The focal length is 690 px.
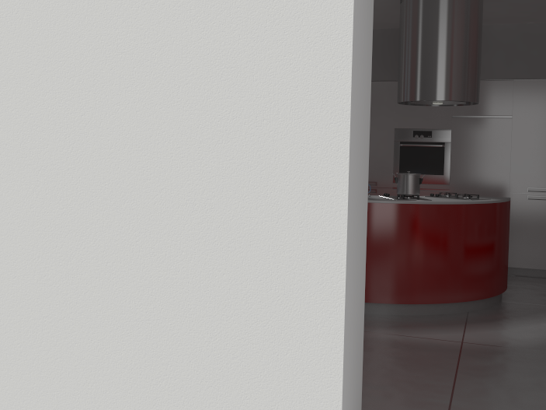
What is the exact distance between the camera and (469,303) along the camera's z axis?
5.55 m

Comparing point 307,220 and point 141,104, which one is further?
point 141,104

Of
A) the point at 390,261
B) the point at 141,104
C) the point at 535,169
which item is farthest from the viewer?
the point at 535,169

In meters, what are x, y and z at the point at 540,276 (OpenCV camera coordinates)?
(2.75, 0.73, 7.24)

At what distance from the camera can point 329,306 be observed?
74.7 inches

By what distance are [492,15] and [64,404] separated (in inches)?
230

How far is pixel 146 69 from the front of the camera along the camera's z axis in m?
2.02

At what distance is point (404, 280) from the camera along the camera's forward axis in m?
5.31

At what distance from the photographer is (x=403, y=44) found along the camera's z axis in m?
5.48

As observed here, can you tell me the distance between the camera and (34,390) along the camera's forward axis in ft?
7.28

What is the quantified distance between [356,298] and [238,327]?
35 centimetres

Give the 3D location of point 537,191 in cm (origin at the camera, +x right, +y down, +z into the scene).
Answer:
(271, -14, 714)

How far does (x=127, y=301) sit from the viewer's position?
2090mm

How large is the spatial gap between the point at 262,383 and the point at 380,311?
3.51 metres

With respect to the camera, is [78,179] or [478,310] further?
[478,310]

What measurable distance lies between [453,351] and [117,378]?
284 centimetres

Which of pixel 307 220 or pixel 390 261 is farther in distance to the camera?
pixel 390 261

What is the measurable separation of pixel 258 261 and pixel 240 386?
1.19 feet

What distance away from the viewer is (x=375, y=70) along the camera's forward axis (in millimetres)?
7560

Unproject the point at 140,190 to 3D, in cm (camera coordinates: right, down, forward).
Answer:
(-40, -4, 206)

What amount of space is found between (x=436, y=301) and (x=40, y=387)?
374 centimetres

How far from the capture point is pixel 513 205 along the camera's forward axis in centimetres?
722

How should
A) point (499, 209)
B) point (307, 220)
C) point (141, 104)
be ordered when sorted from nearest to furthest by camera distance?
point (307, 220) < point (141, 104) < point (499, 209)
